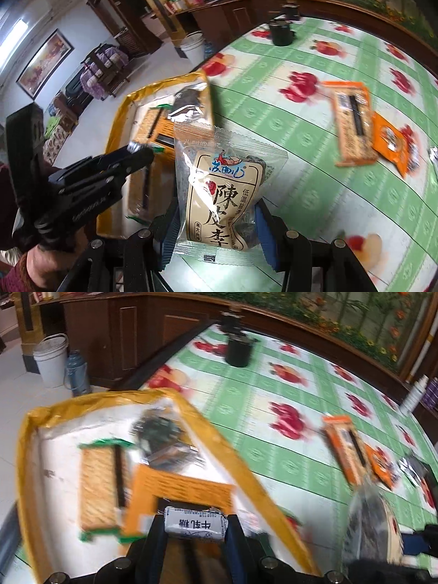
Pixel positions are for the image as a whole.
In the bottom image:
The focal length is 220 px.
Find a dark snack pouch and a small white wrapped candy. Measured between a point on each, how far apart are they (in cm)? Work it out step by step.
Dark snack pouch: at (158, 434), depth ~ 23.0 cm
Small white wrapped candy: at (196, 526), depth ~ 10.9 cm
Difference in the image plane ~ 7.4 cm
Depth difference = 23.0 - 10.9 = 12.1 cm
Total distance = sqrt(difference in the image plane**2 + depth difference**2) = sqrt(7.4**2 + 12.1**2) = 14.2 cm
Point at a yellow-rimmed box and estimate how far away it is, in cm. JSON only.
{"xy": [26, 452], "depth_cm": 15.3}
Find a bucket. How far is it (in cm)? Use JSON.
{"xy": [51, 360], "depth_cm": 131.8}
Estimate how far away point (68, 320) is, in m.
1.140
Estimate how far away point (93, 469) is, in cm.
18.6
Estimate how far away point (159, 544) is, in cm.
9.8
